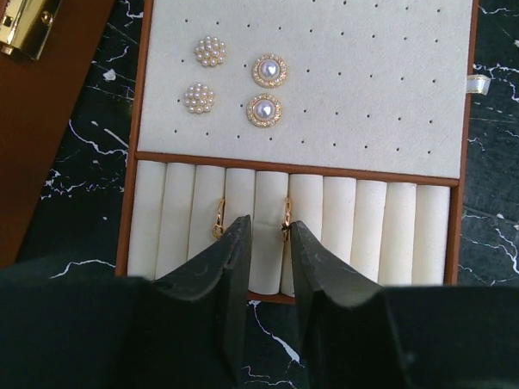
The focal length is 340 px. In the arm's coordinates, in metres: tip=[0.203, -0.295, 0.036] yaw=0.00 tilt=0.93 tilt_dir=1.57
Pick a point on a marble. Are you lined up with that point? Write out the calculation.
Marble: pixel (73, 231)
Going straight down, the gripper lands at: (272, 228)
Offset right in the picture ~ -0.104 m
Offset up in the picture ~ -0.005 m
Picture right, in the arm's axes = (cos(yaw), sin(yaw)) = (cos(0.00), sin(0.00)) = (1.000, 0.000)
Picture up, in the arm's axes = (-sin(yaw), cos(yaw)) = (0.000, 1.000)
Move = offset right * picture right + offset up * picture up = -0.104 * (1.000, 0.000) + (-0.005) * (0.000, 1.000) = (-0.104, -0.005) m
New position = tip + move = (0.203, -0.295) + (-0.104, -0.005) = (0.099, -0.300) m
Length of the move = sqrt((-0.104)**2 + (-0.005)**2) = 0.104 m
Lined up (within 0.02 m)? 0.104 >= 0.02, so no
